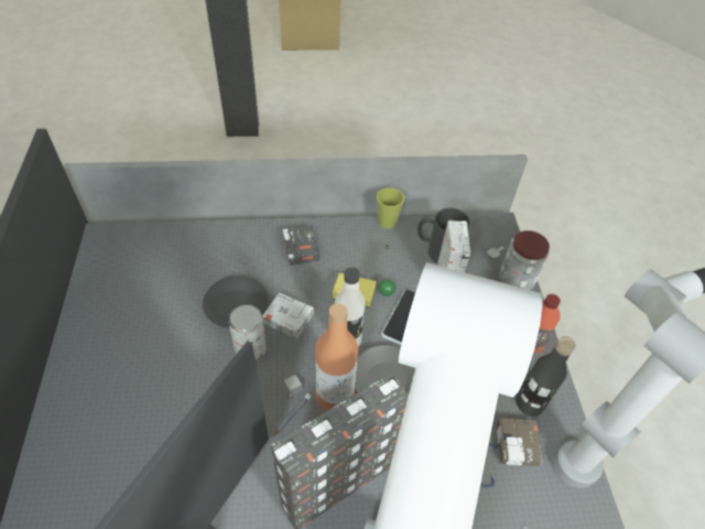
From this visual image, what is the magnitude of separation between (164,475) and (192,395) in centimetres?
50.1

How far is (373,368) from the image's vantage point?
1.226 meters

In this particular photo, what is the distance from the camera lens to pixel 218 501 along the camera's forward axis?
89.8 centimetres

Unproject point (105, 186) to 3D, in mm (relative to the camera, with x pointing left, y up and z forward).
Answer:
(604, 190, 1423)

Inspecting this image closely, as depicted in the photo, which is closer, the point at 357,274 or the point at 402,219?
the point at 357,274

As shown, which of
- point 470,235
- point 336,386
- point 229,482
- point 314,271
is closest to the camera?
point 229,482

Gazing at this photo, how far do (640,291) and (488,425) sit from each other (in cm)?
61.2

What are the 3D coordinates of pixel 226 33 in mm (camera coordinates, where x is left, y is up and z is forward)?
(548, 1002, 2531)

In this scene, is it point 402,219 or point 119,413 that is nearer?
point 119,413

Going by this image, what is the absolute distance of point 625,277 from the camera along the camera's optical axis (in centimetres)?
248.9

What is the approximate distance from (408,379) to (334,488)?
308 millimetres

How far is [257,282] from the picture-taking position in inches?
52.74

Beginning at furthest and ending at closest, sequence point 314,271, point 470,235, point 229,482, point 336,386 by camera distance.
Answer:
point 470,235 > point 314,271 > point 336,386 > point 229,482

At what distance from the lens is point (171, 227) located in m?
1.458

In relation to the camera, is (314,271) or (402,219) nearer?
(314,271)

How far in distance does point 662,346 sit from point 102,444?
3.177 ft

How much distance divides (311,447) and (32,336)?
66.4 centimetres

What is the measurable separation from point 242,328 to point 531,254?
25.15 inches

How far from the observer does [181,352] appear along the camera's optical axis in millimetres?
1236

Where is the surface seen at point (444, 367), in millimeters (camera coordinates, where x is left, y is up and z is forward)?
(-73, -82, 466)

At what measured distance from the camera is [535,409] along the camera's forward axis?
1.153m

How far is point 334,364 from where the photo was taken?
101.9 centimetres

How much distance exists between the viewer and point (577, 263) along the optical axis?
252.5 centimetres
